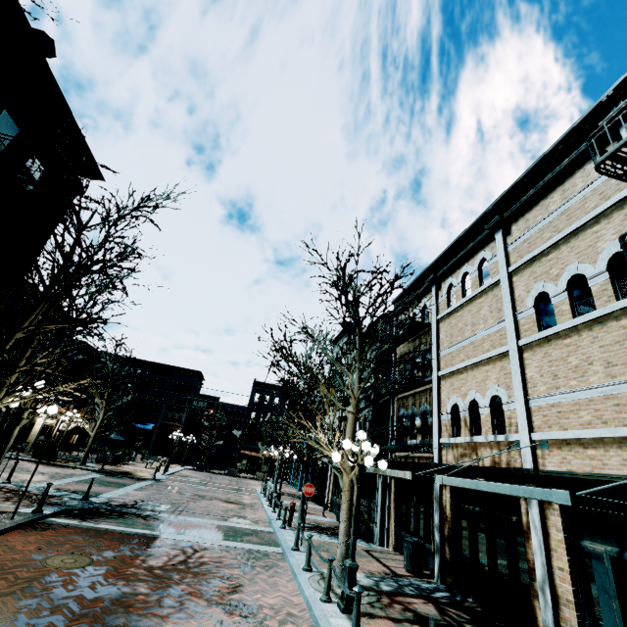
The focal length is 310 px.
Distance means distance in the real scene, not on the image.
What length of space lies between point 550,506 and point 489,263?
7.40 m

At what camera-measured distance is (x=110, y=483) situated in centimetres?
1855

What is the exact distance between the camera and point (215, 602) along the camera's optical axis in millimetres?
6508

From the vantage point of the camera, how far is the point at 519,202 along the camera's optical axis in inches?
395

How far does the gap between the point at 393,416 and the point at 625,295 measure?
10762 mm

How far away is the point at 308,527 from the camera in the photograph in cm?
1480

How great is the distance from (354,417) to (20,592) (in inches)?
316

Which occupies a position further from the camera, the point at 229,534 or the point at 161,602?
the point at 229,534

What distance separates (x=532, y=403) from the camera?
813cm

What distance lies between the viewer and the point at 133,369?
4512 centimetres

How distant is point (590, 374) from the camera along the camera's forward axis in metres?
6.91

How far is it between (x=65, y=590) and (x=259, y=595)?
12.7 ft

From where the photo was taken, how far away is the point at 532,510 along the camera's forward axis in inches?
288

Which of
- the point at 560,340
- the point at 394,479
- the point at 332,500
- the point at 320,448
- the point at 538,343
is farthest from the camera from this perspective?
the point at 332,500

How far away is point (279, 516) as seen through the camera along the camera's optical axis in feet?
50.7

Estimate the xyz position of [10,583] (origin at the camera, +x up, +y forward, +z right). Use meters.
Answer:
(-5.07, 5.89, -5.70)

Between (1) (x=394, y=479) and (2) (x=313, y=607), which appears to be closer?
(2) (x=313, y=607)

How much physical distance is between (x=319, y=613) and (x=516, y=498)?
560 centimetres

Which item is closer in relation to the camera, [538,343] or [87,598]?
[87,598]

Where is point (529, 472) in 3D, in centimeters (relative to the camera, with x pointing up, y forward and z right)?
(-377, 742, 511)

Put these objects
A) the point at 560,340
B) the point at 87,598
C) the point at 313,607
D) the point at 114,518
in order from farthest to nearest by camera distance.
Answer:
the point at 114,518 > the point at 560,340 > the point at 313,607 > the point at 87,598

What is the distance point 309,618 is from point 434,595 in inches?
169

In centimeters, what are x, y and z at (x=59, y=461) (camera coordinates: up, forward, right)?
(-1111, 2347, -1903)
